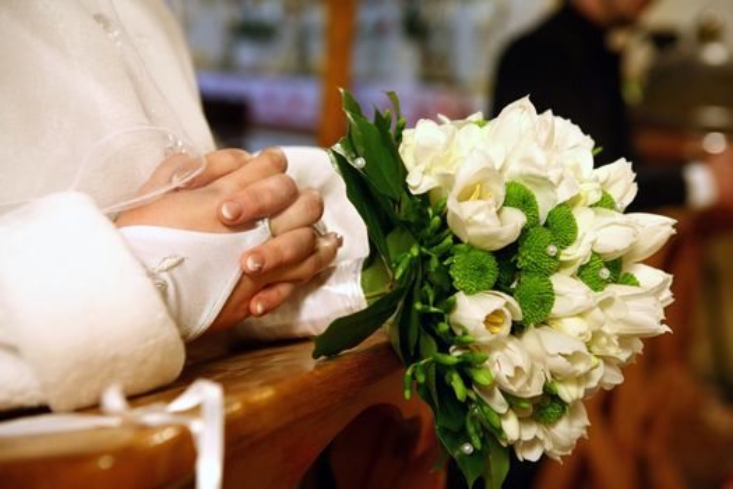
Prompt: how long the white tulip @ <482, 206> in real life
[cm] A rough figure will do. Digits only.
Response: 5

